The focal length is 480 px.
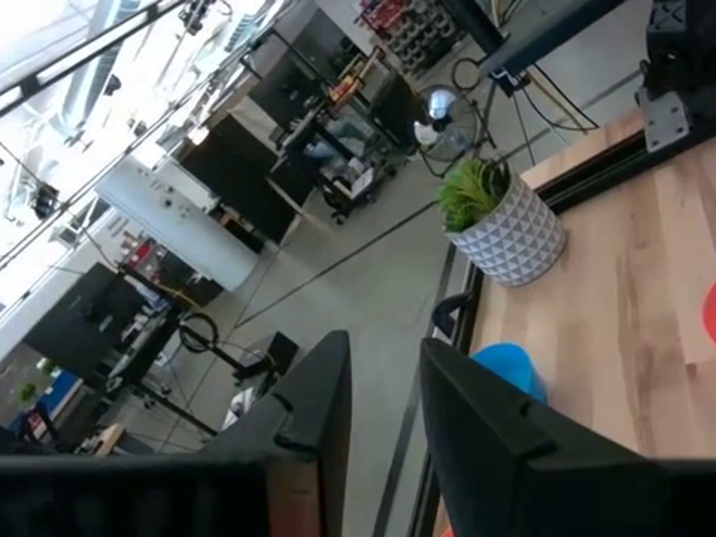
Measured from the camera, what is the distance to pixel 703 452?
0.39m

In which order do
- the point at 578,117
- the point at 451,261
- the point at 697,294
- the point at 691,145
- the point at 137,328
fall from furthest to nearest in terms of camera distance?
1. the point at 137,328
2. the point at 451,261
3. the point at 578,117
4. the point at 691,145
5. the point at 697,294

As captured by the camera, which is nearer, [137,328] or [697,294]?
[697,294]

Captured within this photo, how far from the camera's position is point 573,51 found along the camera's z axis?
3.60 metres

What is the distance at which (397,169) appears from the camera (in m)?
5.02

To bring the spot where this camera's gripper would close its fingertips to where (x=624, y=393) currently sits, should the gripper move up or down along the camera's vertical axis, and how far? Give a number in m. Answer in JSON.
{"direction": "down", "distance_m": 0.102}

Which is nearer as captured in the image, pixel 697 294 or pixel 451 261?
pixel 697 294

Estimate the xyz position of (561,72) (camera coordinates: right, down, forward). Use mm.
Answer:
(1468, -1418, 3530)

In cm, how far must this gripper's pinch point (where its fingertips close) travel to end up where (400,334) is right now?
269.9

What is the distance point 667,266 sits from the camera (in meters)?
0.54

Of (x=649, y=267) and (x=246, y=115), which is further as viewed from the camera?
(x=246, y=115)

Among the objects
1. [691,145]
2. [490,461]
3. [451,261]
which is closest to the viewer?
[490,461]

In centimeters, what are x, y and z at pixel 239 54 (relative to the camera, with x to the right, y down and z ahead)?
(-134.0, -241.1, 540.1)

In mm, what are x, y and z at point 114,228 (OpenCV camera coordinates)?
(-2684, -435, 5211)

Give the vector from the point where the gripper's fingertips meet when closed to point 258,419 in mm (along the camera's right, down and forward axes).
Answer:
(-21, 1, -42)

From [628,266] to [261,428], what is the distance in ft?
2.02

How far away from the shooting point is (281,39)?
5222mm

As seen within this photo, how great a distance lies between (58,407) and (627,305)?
146.87 inches

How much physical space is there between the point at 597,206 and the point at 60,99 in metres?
5.45

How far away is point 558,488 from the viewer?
0.170 feet

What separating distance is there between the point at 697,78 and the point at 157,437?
418.2cm

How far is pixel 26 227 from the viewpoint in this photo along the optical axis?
4.68m

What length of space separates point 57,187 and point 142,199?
821 mm

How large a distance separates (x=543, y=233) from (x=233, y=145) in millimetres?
5303

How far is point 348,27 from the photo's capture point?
5.23m

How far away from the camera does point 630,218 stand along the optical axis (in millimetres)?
632

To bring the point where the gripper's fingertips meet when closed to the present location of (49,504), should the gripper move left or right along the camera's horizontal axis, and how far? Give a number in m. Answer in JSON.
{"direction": "left", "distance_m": 0.030}
